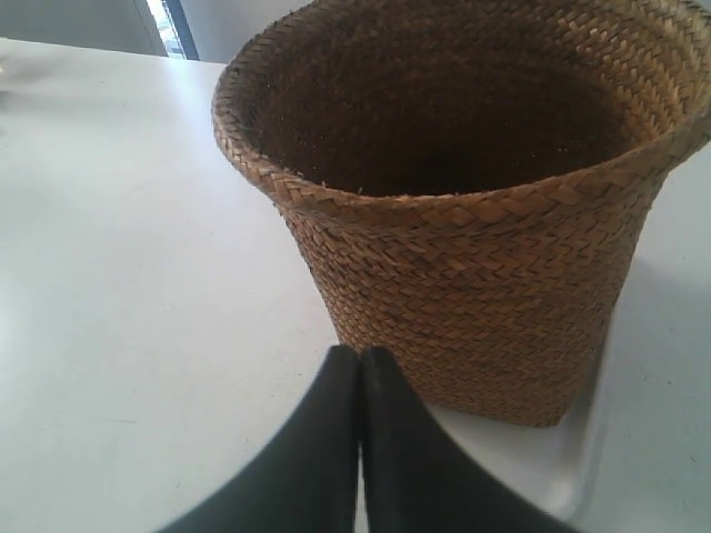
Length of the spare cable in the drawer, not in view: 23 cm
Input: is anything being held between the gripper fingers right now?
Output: No, nothing held.
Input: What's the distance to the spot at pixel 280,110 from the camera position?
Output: ~35.0 cm
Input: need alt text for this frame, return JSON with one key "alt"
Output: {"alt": "Brown woven basket on a white surface, with dark gripper fingers at the bottom of the frame"}
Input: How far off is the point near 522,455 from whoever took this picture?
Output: ~36.2 cm
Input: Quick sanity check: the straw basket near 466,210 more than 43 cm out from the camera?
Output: no
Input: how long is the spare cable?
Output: 23 cm
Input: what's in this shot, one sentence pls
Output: A wrist camera view of a brown woven basket with a flared rim standing on a white surface, with the dark gripper tips at the bottom edge.
